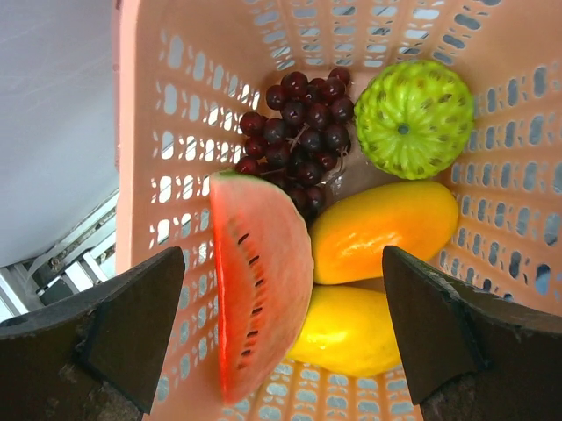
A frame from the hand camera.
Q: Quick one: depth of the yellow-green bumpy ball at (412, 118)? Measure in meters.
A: 0.210
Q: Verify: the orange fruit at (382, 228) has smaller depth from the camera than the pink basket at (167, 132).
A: No.
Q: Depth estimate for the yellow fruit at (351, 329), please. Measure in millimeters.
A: 240
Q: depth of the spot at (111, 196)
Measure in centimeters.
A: 36.0
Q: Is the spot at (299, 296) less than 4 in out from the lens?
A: No.
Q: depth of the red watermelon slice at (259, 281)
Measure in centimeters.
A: 21.0
